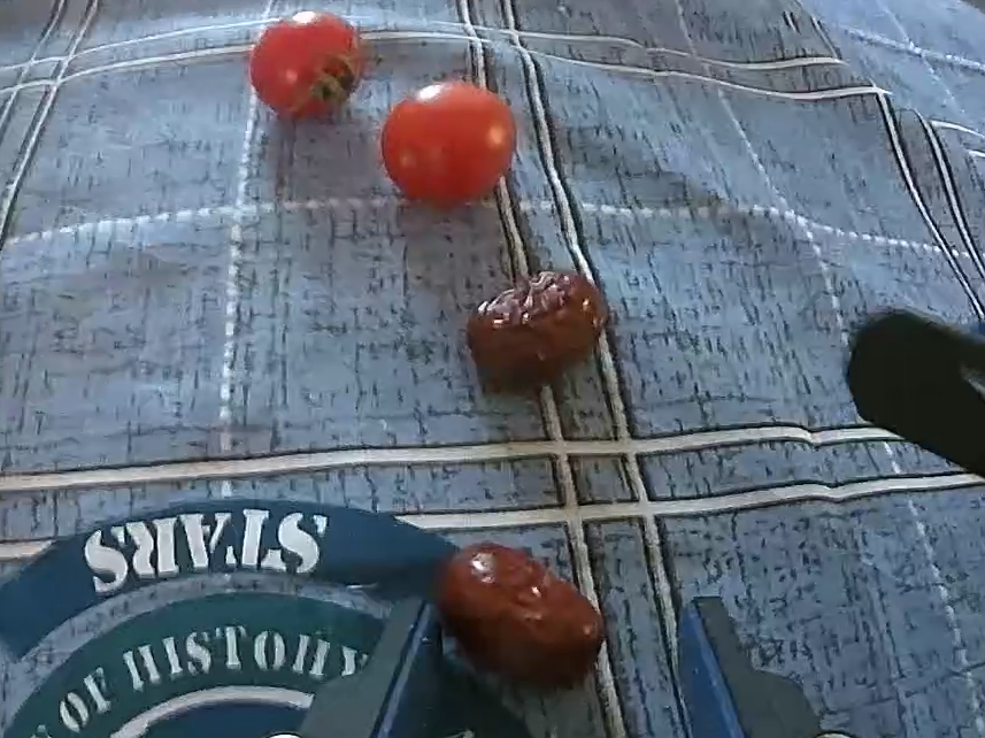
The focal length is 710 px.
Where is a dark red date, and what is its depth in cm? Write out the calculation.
Location: (512, 612)
Edge pixels: (444, 570), (590, 665)
Span in the image = √((590 - 444)² + (665 - 570)²) = 174 px
Real span ≈ 3.1 cm
Distance = focal length · real span / span in the image = 710 · 3.1 / 174 = 12.6 cm
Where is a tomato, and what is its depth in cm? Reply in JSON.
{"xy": [448, 139], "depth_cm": 15.7}
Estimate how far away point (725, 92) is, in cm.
22.6
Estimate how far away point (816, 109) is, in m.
0.235
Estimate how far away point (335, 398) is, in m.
0.143
